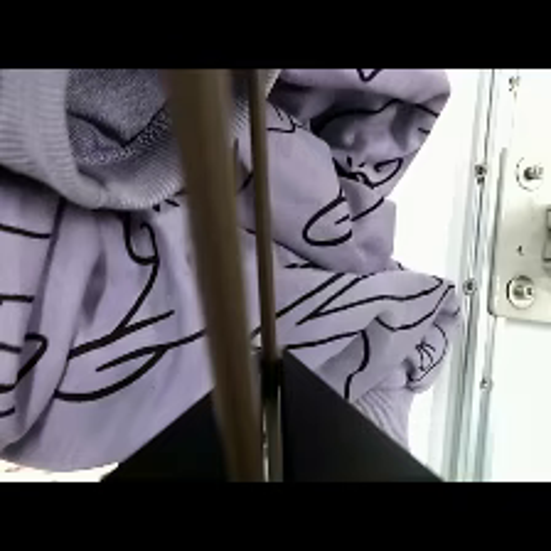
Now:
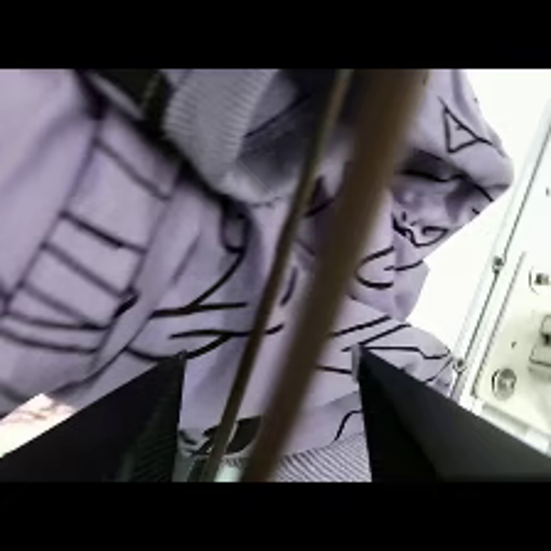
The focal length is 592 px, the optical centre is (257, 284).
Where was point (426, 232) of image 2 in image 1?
[379, 168]
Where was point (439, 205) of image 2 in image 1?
[383, 137]
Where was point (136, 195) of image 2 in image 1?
[8, 245]
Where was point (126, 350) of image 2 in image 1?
[57, 396]
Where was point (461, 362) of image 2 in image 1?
[470, 284]
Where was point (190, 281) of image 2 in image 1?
[106, 307]
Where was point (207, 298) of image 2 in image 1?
[132, 318]
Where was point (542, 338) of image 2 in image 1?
[548, 233]
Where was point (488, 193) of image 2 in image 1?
[429, 108]
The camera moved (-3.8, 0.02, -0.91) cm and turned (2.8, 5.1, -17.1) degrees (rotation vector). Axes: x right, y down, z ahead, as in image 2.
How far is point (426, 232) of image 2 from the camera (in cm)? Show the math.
Match in image 1: (379, 168)
Lens distortion: small
Corrected for the turn = (379, 168) rotated by (-2.8, -5.1, 17.1) degrees = (349, 231)
Parallax in x = 349 - 426 = -77 px
Pixels from centre = 349 - 257 = 92 px
Depth = (focal length · move right - pixels from centre · move ahead) / parallax = (592 · (-3.8) - 92 · (-0.91)) / (-77) = (-2249.6 - (-83.72)) / (-77) = -2165.88 / (-77) = 28.1 cm
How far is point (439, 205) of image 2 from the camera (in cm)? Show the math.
Match in image 1: (383, 137)
Lens distortion: small
Corrected for the turn = (383, 137) rotated by (-2.8, -5.1, 17.1) degrees = (361, 204)
Parallax in x = 361 - 439 = -78 px
Pixels from centre = 361 - 257 = 104 px
Depth = (focal length · move right - pixels from centre · move ahead) / parallax = (592 · (-3.8) - 104 · (-0.91)) / (-78) = (-2249.6 - (-94.64)) / (-78) = -2154.96 / (-78) = 27.6 cm
